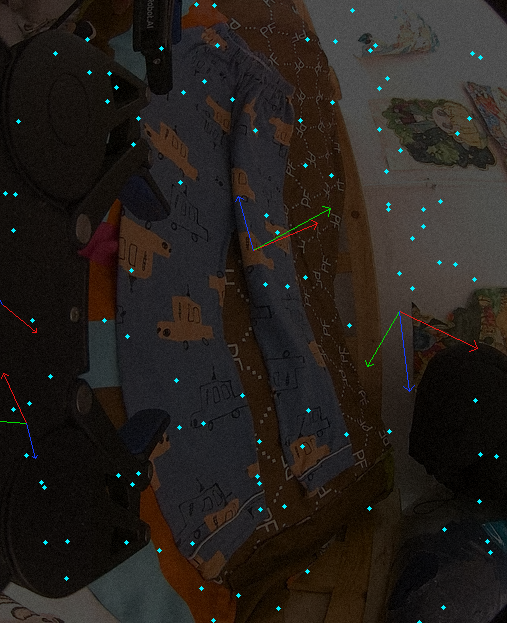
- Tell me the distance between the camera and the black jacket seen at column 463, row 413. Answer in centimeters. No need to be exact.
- 32 centimeters
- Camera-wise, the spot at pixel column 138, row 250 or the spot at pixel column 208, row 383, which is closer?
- the spot at pixel column 138, row 250
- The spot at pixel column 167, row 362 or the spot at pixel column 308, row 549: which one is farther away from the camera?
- the spot at pixel column 308, row 549
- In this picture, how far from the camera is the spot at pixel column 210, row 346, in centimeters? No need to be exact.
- 29 centimeters
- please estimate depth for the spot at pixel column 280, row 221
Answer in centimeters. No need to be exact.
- 44 centimeters
